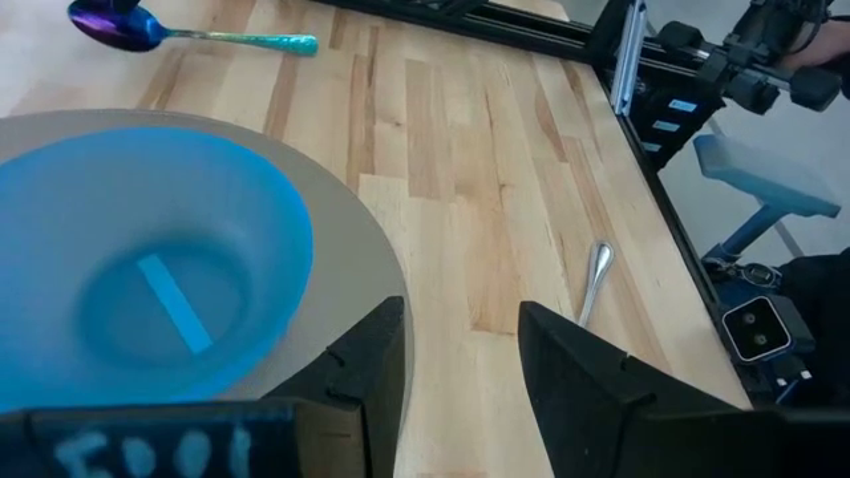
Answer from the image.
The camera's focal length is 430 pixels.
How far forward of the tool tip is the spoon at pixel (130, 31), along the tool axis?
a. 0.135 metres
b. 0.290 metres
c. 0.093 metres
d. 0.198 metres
b
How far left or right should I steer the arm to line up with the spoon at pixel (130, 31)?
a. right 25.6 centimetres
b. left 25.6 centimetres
b
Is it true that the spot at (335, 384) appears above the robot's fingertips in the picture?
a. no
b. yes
a
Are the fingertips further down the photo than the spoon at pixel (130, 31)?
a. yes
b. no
a
